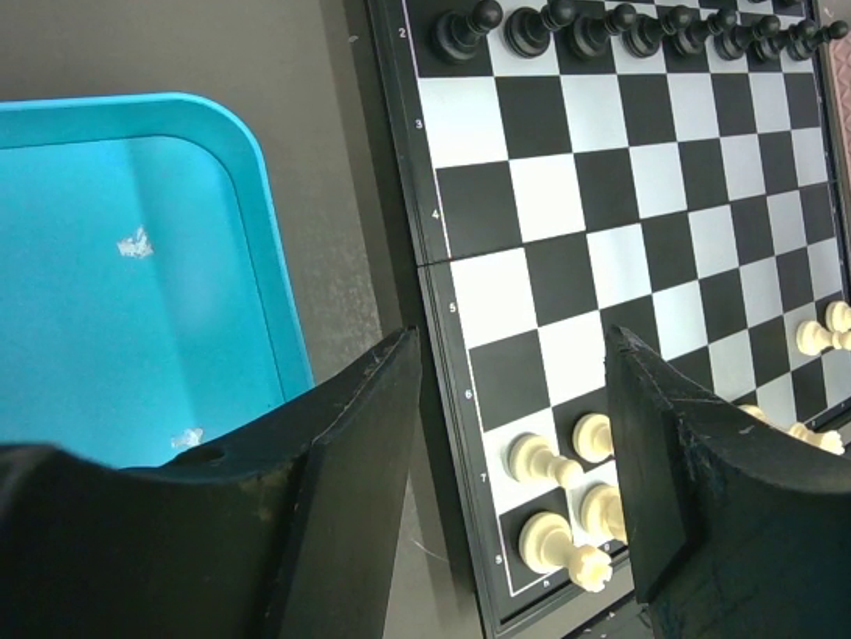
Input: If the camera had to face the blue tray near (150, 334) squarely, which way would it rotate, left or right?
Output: left
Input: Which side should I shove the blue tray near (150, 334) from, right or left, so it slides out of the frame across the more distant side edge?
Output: left
